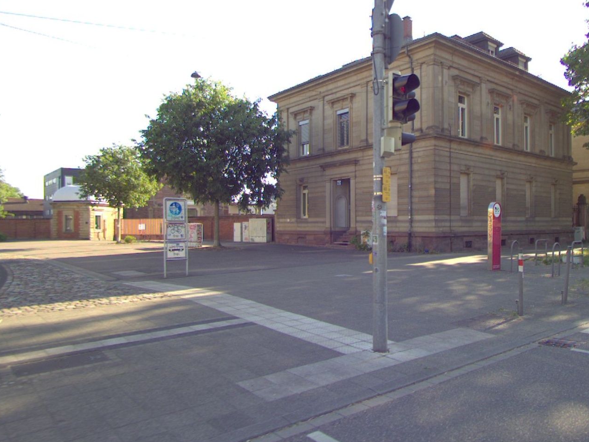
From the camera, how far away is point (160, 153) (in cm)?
2377

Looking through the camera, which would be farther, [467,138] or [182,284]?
[467,138]

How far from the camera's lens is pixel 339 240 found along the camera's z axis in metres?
26.9

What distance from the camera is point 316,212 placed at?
2801cm

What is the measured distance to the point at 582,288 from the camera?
10.1 metres

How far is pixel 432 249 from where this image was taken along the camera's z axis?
2089 cm

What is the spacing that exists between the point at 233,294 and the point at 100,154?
27427mm

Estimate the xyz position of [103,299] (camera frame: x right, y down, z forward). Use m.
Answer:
(-3.59, 1.43, 8.88)

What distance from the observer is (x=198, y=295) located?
30.0 ft

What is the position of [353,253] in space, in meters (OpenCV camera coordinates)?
(2.76, 1.42, 21.18)

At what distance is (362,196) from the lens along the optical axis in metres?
24.9

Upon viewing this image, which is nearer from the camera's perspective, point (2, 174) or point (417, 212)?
point (417, 212)

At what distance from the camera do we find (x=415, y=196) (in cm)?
2199

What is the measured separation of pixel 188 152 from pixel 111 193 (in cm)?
1240

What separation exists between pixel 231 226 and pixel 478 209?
63.4 feet

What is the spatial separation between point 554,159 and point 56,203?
1634 inches

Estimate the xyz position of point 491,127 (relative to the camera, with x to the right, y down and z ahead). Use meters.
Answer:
(10.60, -4.85, 24.32)

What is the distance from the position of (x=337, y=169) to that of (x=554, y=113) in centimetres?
1508

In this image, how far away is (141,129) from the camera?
80.0ft

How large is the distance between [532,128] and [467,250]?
36.1 feet

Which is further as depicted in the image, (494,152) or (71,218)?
(71,218)

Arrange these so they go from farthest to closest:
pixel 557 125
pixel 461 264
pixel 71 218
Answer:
1. pixel 71 218
2. pixel 557 125
3. pixel 461 264

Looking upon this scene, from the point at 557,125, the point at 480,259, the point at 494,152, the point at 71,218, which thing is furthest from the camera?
the point at 71,218
